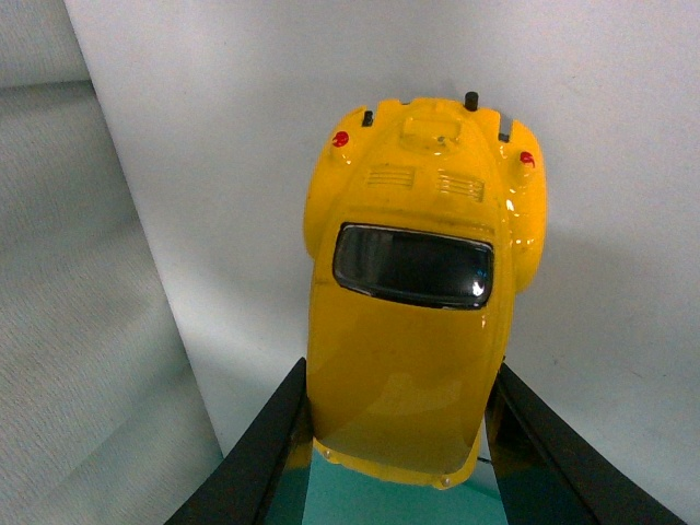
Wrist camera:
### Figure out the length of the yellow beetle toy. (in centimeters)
7.6cm

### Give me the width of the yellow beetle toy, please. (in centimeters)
3.5cm

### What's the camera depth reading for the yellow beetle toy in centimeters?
7.5cm

